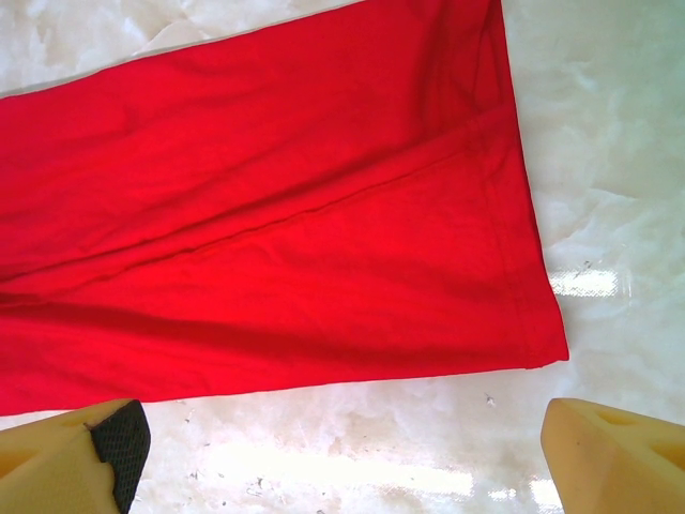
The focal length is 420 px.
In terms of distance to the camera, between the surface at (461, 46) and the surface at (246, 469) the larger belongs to the surface at (246, 469).
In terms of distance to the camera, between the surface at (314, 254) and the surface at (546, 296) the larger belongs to the surface at (314, 254).
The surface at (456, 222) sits 8.8 inches from the camera.
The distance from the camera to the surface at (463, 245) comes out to 8.8 inches.
